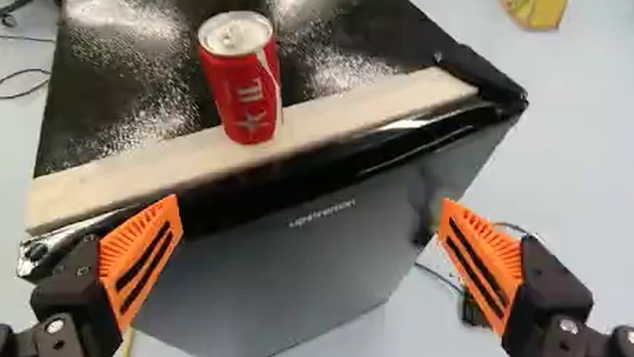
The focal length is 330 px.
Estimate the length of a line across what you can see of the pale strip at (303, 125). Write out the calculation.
Real span ≈ 42.3 cm
Edges: (26, 207), (459, 80)
Span in the image = √((459 − 26)² + (207 − 80)²) = 451 px
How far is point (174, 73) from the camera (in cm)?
36.9
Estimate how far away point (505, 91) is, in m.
0.339
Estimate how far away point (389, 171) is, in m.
0.326
